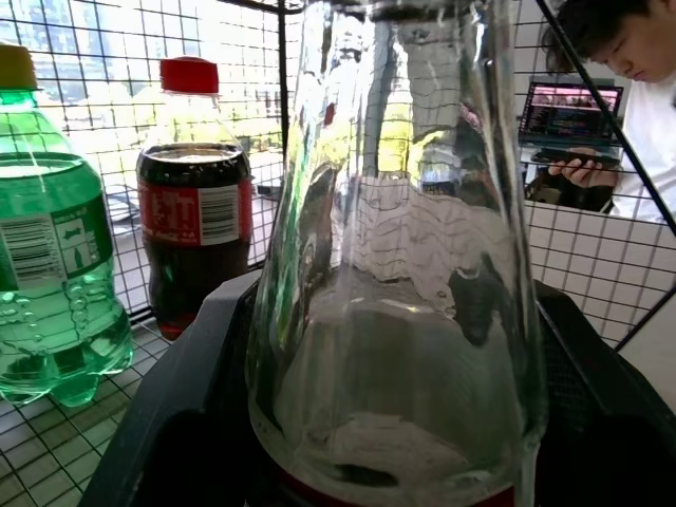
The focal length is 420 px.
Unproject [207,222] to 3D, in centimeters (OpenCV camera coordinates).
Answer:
(-7.2, -1.6, 22.9)

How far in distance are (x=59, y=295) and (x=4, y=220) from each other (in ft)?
0.135

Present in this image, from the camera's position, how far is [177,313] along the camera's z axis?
0.250m

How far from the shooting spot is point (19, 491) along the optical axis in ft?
0.542

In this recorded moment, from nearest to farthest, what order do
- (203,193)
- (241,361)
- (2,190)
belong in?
1. (241,361)
2. (2,190)
3. (203,193)

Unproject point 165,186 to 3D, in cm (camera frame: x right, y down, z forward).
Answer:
(-9.1, -3.4, 21.7)

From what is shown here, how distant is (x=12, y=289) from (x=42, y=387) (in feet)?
0.186

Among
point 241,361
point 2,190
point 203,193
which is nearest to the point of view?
point 241,361

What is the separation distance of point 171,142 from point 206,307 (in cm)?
17.2

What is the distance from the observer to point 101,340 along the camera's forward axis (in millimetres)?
212

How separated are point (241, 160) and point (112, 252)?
0.084 m

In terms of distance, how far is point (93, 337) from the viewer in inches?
8.18

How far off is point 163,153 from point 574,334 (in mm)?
209

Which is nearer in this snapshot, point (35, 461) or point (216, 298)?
point (216, 298)

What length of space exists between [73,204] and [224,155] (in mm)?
79

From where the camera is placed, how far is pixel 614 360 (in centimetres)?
6.2

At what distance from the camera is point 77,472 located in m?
0.175

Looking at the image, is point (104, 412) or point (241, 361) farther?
point (104, 412)

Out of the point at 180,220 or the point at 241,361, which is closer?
the point at 241,361

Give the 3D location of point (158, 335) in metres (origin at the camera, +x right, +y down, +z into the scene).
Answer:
(-0.116, 0.054, 0.266)

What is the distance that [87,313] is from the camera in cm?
20.1

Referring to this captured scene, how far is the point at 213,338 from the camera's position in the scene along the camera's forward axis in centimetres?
6.6

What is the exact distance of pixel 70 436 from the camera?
0.635 feet
